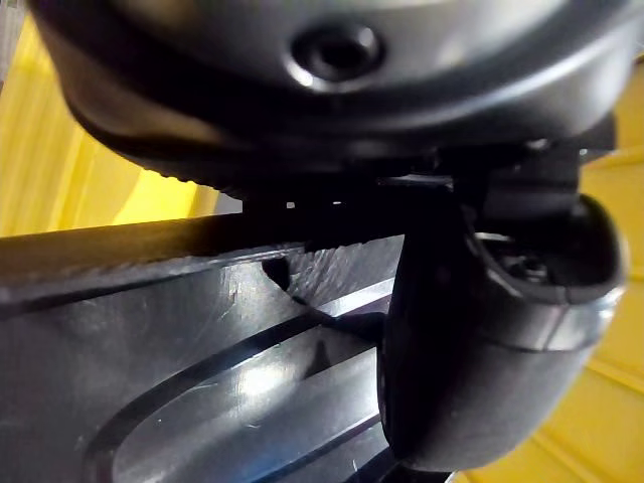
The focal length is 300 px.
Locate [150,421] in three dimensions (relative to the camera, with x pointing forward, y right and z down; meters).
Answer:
(0.078, -0.048, 0.042)

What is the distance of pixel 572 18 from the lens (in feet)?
0.118

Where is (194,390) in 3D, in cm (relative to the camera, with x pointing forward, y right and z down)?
(8.1, -3.8, 3.6)

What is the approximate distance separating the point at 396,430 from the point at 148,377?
0.064 m

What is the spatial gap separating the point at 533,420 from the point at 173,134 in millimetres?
88

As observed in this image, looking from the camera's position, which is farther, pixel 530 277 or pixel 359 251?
pixel 359 251

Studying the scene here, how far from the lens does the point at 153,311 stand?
0.067 metres

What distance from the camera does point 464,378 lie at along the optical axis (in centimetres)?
5.9

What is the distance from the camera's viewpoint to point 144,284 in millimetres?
63

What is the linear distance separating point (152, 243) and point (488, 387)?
0.075 metres

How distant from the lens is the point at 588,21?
0.118 feet

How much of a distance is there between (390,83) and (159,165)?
0.159 feet

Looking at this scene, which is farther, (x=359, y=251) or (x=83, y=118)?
(x=359, y=251)

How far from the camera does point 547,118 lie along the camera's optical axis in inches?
1.82

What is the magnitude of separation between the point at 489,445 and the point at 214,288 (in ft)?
0.239

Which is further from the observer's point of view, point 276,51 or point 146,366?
point 146,366

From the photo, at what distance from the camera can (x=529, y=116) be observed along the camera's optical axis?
4.6 cm

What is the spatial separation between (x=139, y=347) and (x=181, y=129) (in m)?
0.050

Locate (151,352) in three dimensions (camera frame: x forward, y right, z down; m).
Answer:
(0.071, -0.043, 0.022)

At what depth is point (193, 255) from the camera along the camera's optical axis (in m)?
0.065

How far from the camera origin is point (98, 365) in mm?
66
